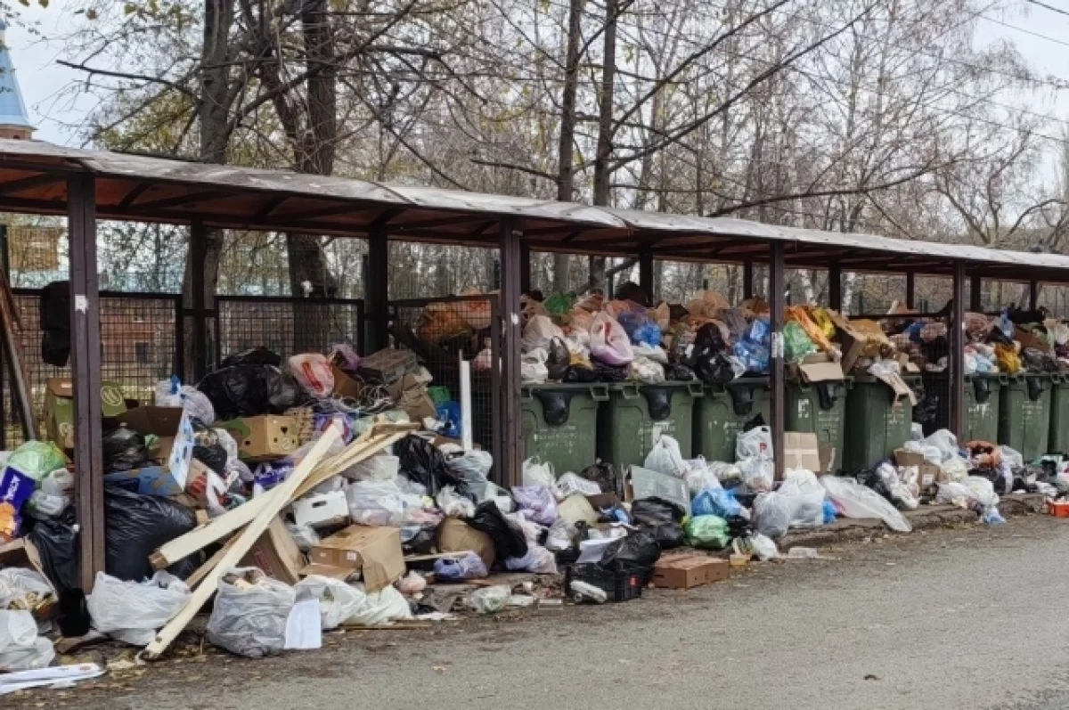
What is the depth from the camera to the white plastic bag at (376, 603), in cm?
626.6
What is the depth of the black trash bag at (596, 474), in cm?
864.1
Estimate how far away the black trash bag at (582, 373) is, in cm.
868.8
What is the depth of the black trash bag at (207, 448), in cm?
670.7
